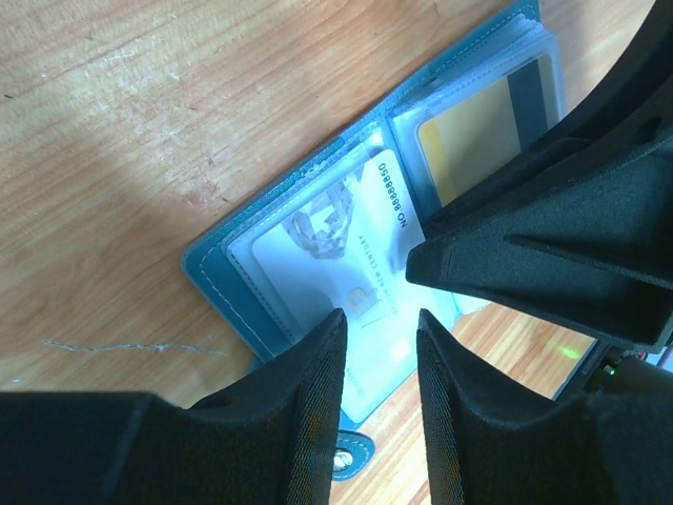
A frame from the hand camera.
### Which is farther out, the spot at (158, 338) or the spot at (296, 377)?
spot at (158, 338)

### Which one is less deep in the scene, the spot at (406, 138) or the spot at (280, 58)?
spot at (280, 58)

### What distance is the spot at (13, 197) from the camera at in cm?
9.8

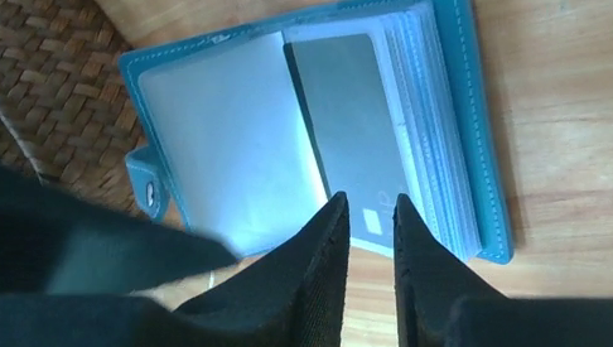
### Which is farther out, the spot at (361, 124) or the spot at (0, 316)?
spot at (361, 124)

### Which one is less deep in the scene, the spot at (76, 317) or the spot at (594, 97)?
spot at (76, 317)

### What distance is the spot at (481, 88) from the camera at in cm?
17.2

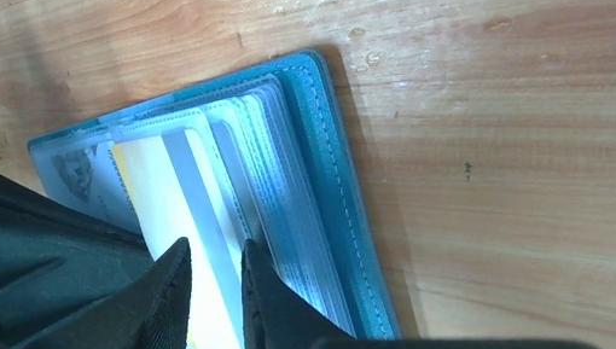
### Which is farther out, the spot at (93, 50) or the spot at (254, 59)?
spot at (93, 50)

### Which one is less deep in the scene, the spot at (402, 164) or the spot at (591, 59)?
spot at (591, 59)

### What distance is the spot at (12, 146) from the camera at in cm?
24.4

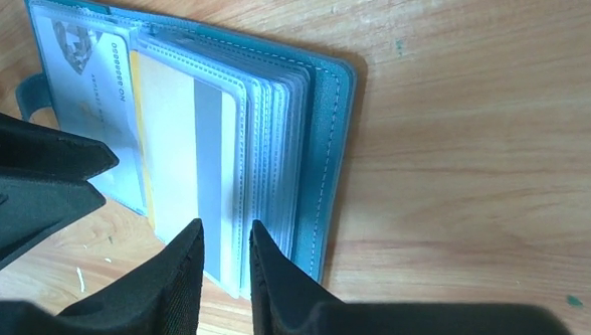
### Which is farther out, the spot at (462, 208) or the spot at (405, 290)?
spot at (405, 290)

### Which one is less deep in the scene, the spot at (373, 222) or the spot at (477, 137)?
spot at (477, 137)

### What distance is the spot at (534, 200) from the camera at in cm?
11.5

